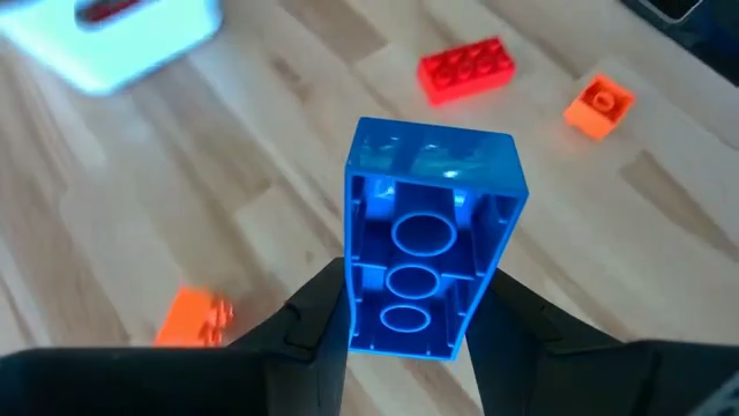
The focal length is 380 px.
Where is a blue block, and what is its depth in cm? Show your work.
Pixel: (413, 230)
Endpoints: (345, 232), (502, 250)
Size in the image = sqrt((502 - 345)^2 + (250 - 232)^2) = 158 px
True size: about 3.0 cm
Distance from the camera = focal length * true size / size in the image = 380 * 3.0 / 158 = 7.2 cm
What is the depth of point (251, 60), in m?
0.281
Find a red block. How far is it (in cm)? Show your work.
Pixel: (470, 68)
Endpoints: (421, 83), (510, 57)
Size in the image = sqrt((510 - 421)^2 + (83 - 57)^2) = 93 px
True size: about 6.7 cm
Distance from the camera = focal length * true size / size in the image = 380 * 6.7 / 93 = 27.4 cm
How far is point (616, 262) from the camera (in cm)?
23.7
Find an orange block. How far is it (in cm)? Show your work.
Pixel: (596, 111)
Endpoints: (582, 92), (617, 123)
Size in the image = sqrt((617 - 582)^2 + (123 - 92)^2) = 47 px
True size: about 3.1 cm
Distance from the camera = focal length * true size / size in the image = 380 * 3.1 / 47 = 25.1 cm
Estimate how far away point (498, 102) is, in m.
0.275
